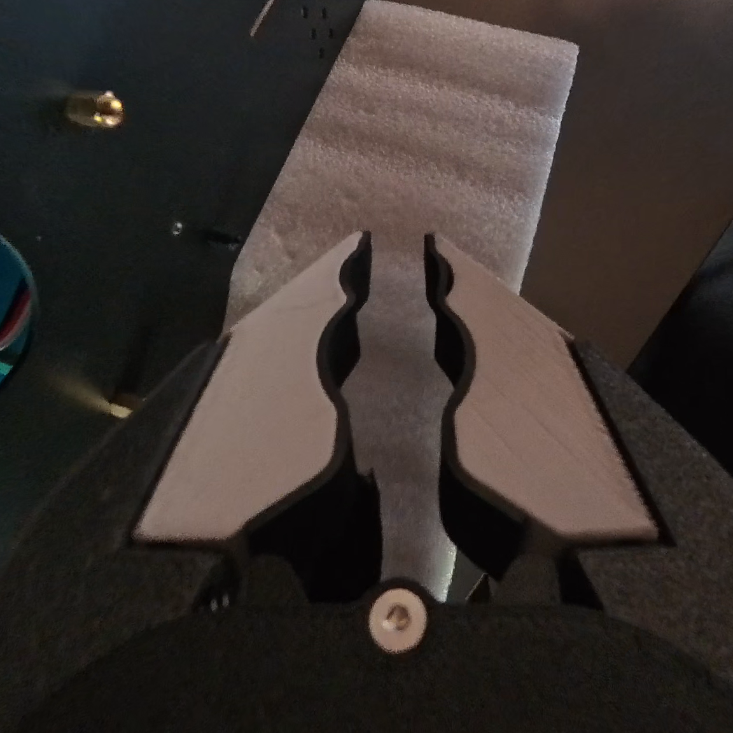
In camera coordinates, the surface at (83, 390) has a depth of 5.0 inches.
From where the picture was taken, the surface at (187, 201) is about 5.4 inches away.
Of the surface at (15, 563) and the surface at (28, 474), the shallower in depth is the surface at (15, 563).
The photo places the surface at (483, 20) at a depth of 7.1 inches.
The surface at (453, 228) lies at roughly 6.5 inches from the camera.
Taking depth into account, the surface at (28, 474) and the surface at (187, 201) are 2.9 inches apart.
